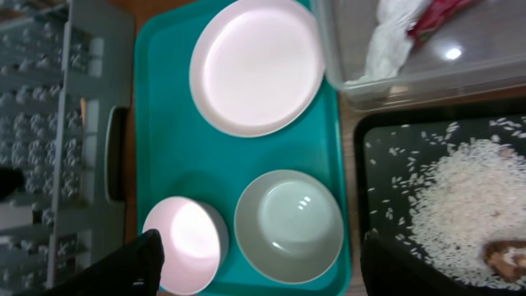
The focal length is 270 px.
Q: Lining up with the red shiny snack wrapper — what's the left/right and up/down move for the gripper?
A: right by 16.2 cm; up by 6.6 cm
Q: Identify whether the bowl seen at <289, 221> is left or right of the gripper in the image.
A: right
Q: Would a 30 cm advance of the TCP along its approach vector fall short of the red shiny snack wrapper? (yes/no)
A: no
Q: What's the remaining forward stroke to the bowl seen at <289, 221>?
A: 18.6 cm
